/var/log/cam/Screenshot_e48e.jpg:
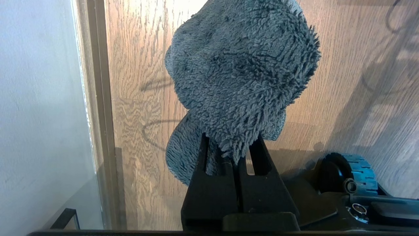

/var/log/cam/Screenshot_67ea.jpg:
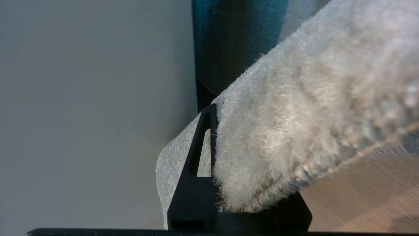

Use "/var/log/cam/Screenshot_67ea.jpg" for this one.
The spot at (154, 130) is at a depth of 23.6 cm.
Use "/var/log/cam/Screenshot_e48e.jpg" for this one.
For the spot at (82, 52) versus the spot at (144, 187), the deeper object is the spot at (144, 187).
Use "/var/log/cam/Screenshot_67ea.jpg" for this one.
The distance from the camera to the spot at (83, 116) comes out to 17.1 cm.
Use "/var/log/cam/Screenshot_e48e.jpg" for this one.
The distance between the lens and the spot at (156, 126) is 54.5 cm.
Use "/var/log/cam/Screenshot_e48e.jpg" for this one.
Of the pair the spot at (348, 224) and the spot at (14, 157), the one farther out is the spot at (348, 224).
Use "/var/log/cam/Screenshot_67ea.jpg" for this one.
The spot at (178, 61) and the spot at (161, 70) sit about 2.1 cm from each other.
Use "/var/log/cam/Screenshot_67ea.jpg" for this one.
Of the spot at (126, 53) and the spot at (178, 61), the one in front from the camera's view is the spot at (126, 53).
